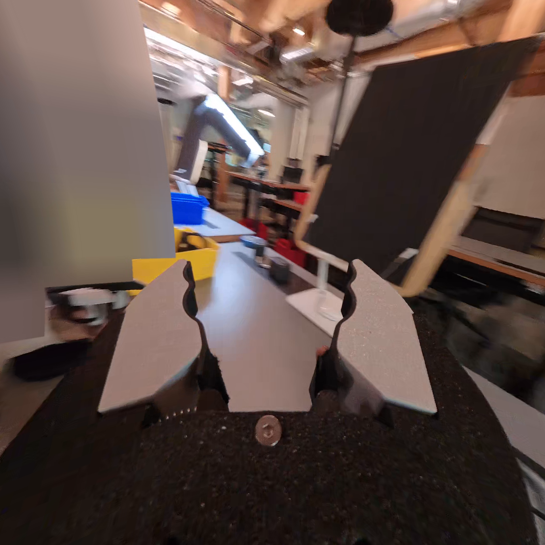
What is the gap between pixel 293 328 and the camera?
0.548 meters

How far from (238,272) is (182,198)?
645 millimetres

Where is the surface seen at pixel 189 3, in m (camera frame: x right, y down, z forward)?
(-1.383, -4.490, 3.821)

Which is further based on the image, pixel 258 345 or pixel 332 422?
pixel 258 345

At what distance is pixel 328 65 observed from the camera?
400.7 centimetres

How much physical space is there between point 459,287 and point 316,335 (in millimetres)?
1570

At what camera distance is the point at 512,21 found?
1741 mm

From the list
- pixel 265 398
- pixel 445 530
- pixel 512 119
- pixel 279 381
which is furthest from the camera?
pixel 512 119

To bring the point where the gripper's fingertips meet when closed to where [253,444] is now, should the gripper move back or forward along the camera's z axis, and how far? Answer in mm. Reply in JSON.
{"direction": "back", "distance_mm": 97}

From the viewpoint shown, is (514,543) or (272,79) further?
(272,79)

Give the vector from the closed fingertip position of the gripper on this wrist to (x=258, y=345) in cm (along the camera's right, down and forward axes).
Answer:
(-2.8, 16.0, 33.5)

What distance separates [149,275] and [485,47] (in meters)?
0.796

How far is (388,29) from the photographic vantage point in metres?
2.645

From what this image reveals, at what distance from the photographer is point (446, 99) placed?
0.426m

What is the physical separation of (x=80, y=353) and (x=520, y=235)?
2.589m

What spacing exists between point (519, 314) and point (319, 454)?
366.4cm

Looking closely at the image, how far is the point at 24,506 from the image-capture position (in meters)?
0.042

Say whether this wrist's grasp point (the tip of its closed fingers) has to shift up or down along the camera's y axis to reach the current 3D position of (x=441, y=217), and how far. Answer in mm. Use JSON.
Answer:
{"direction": "up", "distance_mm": 92}

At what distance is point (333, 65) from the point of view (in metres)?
3.764

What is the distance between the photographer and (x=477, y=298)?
4.988 feet

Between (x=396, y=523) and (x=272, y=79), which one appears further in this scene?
(x=272, y=79)

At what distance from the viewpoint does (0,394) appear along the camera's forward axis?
0.315m

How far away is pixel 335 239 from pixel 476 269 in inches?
54.32

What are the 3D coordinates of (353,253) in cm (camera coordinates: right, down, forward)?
(18.4, -4.4, 52.0)

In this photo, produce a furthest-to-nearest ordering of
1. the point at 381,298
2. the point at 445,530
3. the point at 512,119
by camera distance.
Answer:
the point at 512,119
the point at 381,298
the point at 445,530

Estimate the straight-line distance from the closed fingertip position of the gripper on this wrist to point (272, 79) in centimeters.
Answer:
621.5

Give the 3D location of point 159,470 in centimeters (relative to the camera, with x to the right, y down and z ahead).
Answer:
(-2.2, 3.8, 4.4)
